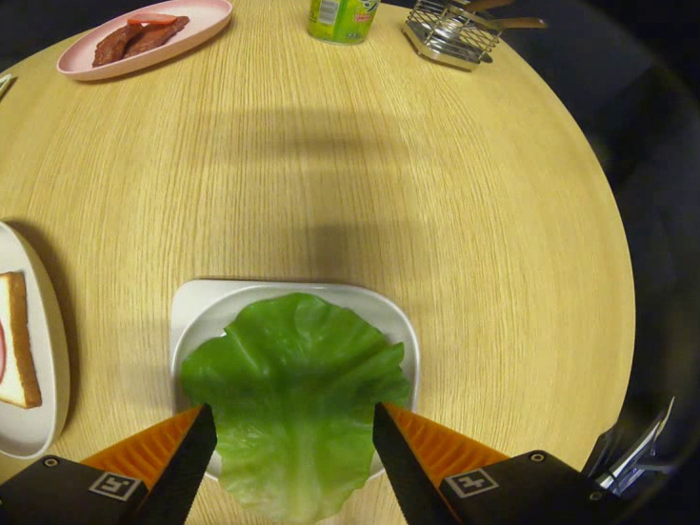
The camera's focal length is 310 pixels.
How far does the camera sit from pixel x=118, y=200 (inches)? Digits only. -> 6.6
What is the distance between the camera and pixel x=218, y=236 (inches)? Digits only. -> 6.9
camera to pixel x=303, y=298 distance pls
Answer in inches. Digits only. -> 6.3
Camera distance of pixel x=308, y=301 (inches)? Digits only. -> 6.3
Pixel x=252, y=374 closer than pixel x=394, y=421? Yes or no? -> No
